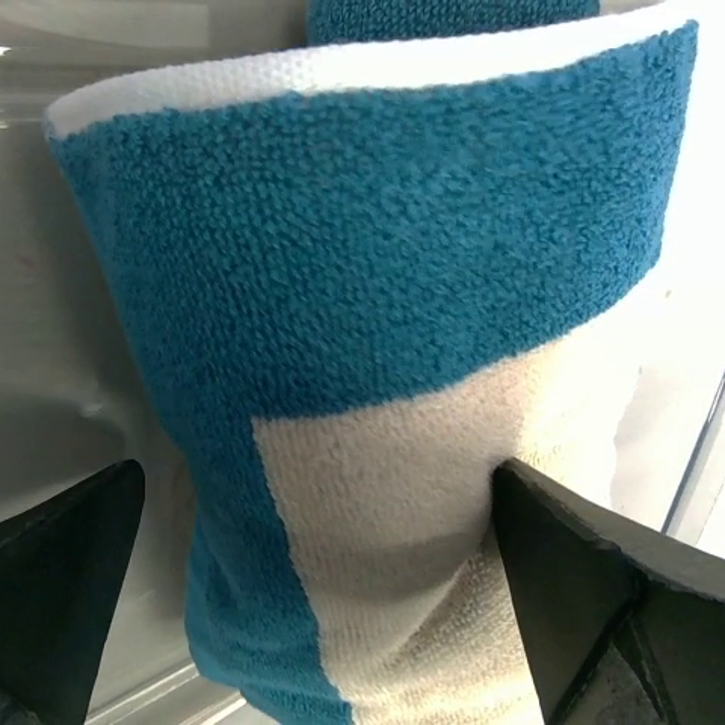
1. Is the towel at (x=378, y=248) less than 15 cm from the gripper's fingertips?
yes
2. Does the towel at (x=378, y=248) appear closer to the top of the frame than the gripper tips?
yes
